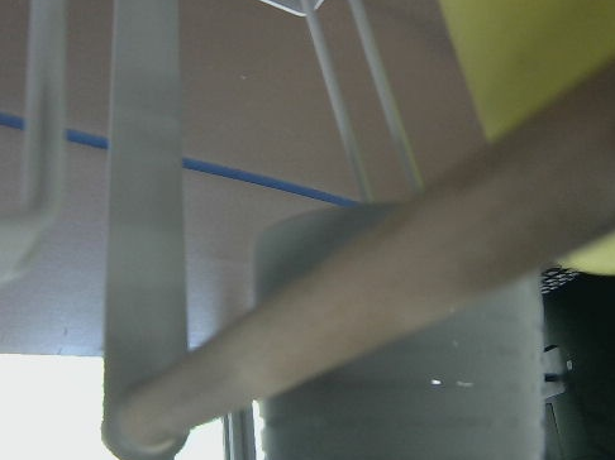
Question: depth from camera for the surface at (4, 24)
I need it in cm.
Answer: 24.2 cm

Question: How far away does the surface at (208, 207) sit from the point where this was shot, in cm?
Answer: 39.5 cm

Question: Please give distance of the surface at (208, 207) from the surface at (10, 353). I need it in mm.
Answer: 355 mm

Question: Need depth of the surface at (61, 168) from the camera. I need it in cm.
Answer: 8.5 cm

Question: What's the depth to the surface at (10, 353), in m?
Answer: 0.621 m

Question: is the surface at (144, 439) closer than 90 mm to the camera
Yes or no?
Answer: no

